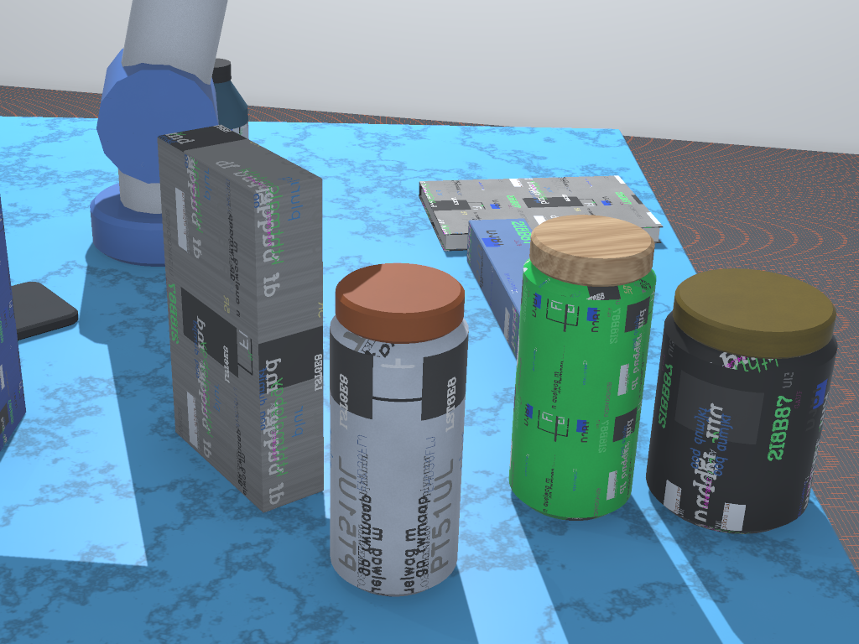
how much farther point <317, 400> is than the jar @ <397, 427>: 0.102 meters
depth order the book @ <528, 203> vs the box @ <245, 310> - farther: the book
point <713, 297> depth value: 0.672 meters
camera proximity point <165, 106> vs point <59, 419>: point <59, 419>
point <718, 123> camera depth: 3.785 meters
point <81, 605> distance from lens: 0.619 meters
